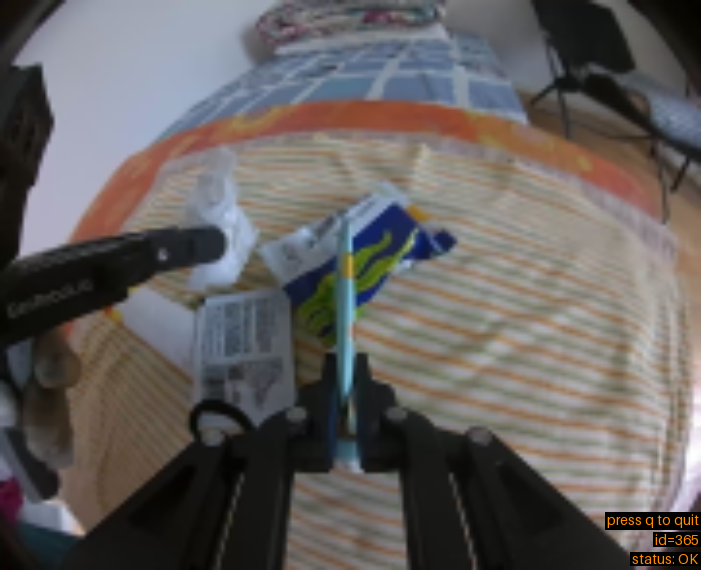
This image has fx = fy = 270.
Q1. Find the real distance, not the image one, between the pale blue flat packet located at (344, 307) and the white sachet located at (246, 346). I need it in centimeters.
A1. 6.6

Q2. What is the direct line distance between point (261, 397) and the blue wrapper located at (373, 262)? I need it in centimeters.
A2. 8.8

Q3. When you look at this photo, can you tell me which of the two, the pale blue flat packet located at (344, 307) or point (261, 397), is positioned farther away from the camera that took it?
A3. point (261, 397)

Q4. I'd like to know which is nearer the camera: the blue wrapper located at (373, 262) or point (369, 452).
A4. point (369, 452)

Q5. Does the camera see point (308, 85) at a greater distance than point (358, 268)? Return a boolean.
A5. True

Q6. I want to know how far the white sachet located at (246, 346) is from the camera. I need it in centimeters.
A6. 13.4

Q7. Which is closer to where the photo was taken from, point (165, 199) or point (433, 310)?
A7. point (433, 310)

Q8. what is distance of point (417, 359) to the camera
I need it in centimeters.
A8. 12.7

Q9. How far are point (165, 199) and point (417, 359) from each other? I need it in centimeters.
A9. 30.6

